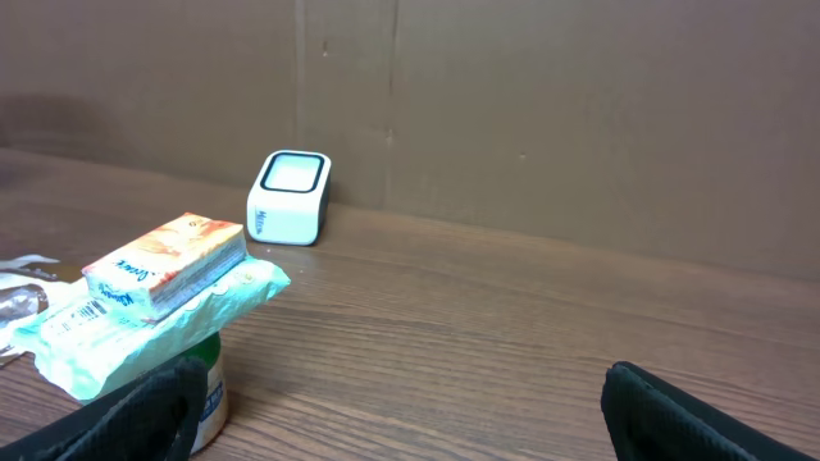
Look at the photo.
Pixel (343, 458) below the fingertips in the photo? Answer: Yes.
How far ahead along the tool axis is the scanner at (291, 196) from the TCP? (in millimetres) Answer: 407 mm more.
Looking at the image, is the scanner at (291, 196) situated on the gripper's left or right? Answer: Left, no doubt.
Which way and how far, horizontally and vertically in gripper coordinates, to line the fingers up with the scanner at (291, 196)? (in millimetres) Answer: You'd move 143 mm to the left and 104 mm down.
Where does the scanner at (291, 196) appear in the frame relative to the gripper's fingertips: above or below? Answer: The scanner at (291, 196) appears above the gripper's fingertips in the frame.
